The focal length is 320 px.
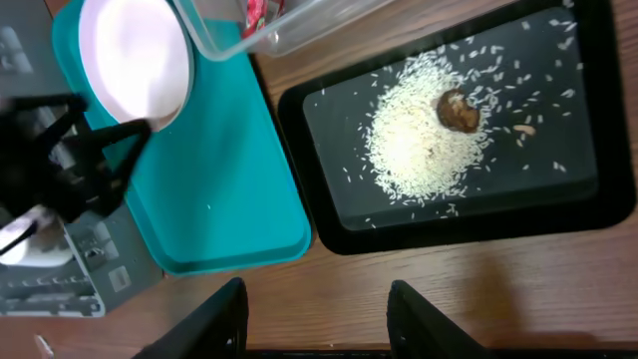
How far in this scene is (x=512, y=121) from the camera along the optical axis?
0.941ft

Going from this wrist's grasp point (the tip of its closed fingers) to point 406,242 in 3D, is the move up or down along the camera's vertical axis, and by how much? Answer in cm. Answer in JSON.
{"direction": "down", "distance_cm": 3.3}

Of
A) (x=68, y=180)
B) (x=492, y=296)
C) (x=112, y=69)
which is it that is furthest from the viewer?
(x=112, y=69)

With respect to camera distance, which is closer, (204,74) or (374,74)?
(374,74)

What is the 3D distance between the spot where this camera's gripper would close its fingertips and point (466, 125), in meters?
0.248

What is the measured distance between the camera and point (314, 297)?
0.443 m

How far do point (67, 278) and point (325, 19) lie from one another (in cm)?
64.2

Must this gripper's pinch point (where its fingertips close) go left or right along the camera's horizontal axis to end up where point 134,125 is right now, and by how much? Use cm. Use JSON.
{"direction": "left", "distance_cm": 15.4}

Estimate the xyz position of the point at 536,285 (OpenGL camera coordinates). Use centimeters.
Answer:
(22.3, -10.9, -32.4)

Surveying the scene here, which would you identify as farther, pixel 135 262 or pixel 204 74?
pixel 135 262

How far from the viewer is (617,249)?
288mm

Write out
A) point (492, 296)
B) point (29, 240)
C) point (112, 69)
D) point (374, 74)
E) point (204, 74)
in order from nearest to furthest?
point (374, 74), point (492, 296), point (204, 74), point (112, 69), point (29, 240)

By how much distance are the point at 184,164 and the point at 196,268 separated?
0.538 feet

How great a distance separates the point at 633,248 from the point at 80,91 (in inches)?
27.04

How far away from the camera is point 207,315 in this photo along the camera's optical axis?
0.070 meters

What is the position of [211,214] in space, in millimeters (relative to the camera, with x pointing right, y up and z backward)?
(-150, -53, -464)

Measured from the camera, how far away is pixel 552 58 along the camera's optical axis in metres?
0.263

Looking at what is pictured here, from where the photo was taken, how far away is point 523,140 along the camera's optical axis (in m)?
0.288

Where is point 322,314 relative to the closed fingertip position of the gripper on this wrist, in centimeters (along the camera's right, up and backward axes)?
(0.9, -15.4, -35.2)

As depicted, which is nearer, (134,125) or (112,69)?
(134,125)

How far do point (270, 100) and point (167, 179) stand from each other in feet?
0.701

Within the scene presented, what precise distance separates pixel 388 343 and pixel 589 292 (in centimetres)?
22.7

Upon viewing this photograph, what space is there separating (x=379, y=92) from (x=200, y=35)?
172mm

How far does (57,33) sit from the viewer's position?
0.454 m

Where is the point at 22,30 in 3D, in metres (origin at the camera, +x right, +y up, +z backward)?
(-0.399, 0.201, -0.436)

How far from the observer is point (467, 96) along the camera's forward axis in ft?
0.965

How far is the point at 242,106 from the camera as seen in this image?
0.390 m
